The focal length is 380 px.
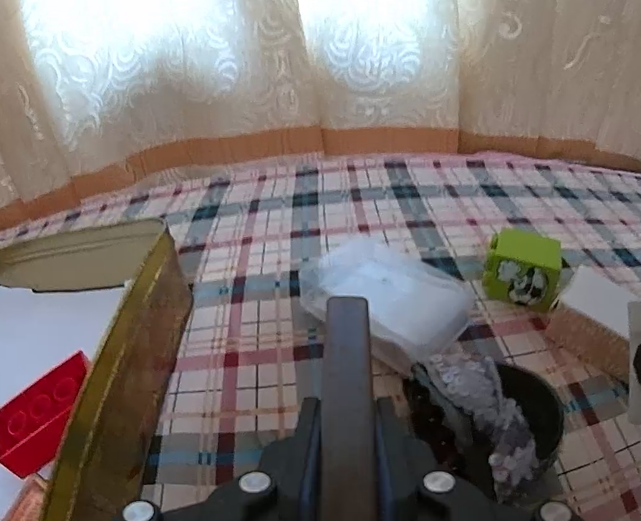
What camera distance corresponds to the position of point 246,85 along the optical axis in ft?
1.094

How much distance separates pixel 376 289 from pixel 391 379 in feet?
0.140

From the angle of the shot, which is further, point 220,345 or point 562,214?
point 562,214

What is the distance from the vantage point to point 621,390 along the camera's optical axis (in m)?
0.140

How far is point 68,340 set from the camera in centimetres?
19.2

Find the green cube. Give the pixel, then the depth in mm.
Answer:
(524,271), 185 mm

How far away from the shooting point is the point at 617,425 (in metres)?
0.125

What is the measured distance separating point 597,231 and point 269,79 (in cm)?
32.1

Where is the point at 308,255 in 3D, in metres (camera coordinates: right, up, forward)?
(-0.008, 0.003, 0.248)

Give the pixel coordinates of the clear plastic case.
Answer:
[390,299]

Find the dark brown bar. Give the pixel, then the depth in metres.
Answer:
(347, 386), 0.112 metres

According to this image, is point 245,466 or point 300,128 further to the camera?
point 300,128

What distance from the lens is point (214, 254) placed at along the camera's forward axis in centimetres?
25.9

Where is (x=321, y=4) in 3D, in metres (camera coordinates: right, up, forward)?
(-0.004, 0.235, 0.291)

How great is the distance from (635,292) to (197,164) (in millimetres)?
414

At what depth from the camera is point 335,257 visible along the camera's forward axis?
201mm

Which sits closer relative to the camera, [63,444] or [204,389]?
[63,444]

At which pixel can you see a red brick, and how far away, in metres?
[40,423], 0.124 metres

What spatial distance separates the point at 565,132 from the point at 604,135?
2.64 inches

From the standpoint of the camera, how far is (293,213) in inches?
11.72

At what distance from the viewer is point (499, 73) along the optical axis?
33.6cm

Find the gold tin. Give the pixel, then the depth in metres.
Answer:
(128, 361), 0.136 metres
